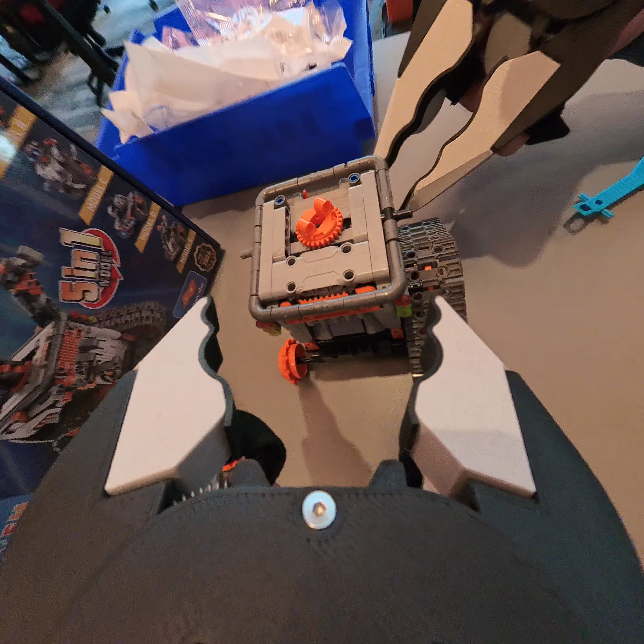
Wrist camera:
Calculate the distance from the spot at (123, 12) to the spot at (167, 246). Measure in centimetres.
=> They're about 403.0 cm apart.
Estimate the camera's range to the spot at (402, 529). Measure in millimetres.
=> 47 mm, roughly.
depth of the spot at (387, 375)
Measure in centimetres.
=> Estimated at 23.4 cm.
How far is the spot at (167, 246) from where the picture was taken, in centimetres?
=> Roughly 26.5 cm from the viewpoint.
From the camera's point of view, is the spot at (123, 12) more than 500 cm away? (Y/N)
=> N
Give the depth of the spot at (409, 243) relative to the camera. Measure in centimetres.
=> About 17.5 cm from the camera.
